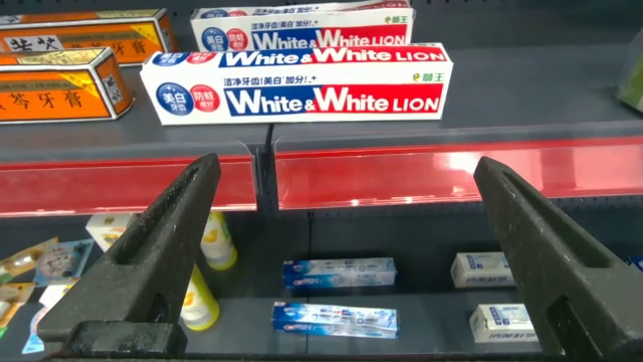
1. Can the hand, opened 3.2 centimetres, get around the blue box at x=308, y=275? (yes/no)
No
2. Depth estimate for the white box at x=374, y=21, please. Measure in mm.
304 millimetres
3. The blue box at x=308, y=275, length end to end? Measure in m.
0.201 metres
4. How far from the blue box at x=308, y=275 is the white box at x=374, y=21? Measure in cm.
42.6 centimetres
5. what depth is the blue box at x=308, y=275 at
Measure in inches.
23.1 inches
